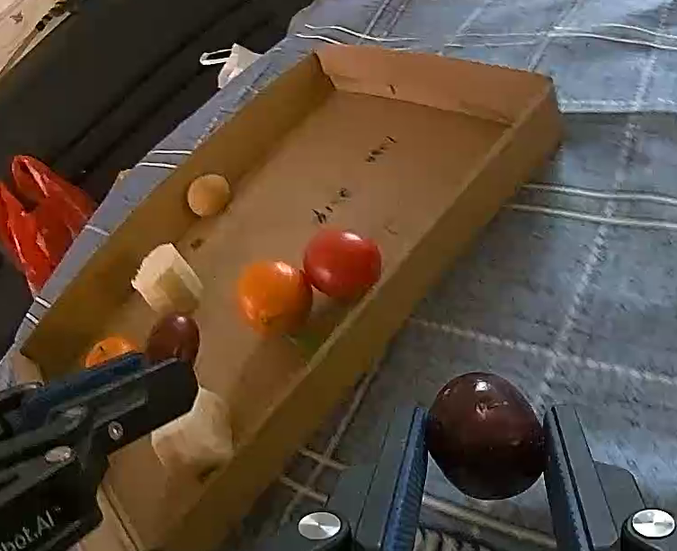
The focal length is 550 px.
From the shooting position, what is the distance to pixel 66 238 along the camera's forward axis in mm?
1028

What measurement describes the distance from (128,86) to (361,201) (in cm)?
99.0

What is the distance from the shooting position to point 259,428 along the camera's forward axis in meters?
0.191

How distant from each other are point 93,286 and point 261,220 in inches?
4.86

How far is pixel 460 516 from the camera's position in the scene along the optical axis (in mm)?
169

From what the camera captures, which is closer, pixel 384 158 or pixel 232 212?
pixel 384 158

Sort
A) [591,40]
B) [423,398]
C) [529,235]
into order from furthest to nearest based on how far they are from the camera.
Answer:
1. [591,40]
2. [529,235]
3. [423,398]

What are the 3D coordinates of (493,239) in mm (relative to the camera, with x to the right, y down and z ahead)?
(69, -17, 243)

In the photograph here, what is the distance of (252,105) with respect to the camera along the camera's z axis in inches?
14.62

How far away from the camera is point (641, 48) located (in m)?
0.281

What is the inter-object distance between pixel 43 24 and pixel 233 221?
1.170 meters

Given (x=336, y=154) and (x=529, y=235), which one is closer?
(x=529, y=235)

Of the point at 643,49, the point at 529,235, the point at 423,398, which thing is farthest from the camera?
the point at 643,49

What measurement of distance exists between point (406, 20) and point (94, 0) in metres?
1.003

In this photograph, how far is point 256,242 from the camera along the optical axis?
1.040 feet

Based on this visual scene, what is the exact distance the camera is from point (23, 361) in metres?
0.316

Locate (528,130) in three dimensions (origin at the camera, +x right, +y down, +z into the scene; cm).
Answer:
(8.4, -6.7, 23.5)

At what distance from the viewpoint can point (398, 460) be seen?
0.334 feet

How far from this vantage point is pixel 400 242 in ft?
0.868

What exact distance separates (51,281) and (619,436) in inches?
15.66

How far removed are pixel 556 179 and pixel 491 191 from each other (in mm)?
39

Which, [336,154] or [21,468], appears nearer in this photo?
[21,468]

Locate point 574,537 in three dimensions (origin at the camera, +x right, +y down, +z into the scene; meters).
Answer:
(0.034, 0.040, 0.072)
